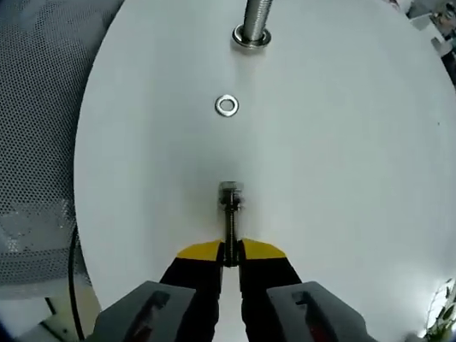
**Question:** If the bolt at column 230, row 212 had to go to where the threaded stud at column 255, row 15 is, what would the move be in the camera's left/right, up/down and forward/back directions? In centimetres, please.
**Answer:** 2.0 to the right, 15.1 up, 1.9 back

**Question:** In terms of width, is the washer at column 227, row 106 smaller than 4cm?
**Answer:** Yes

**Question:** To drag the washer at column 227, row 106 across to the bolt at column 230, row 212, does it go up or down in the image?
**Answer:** down

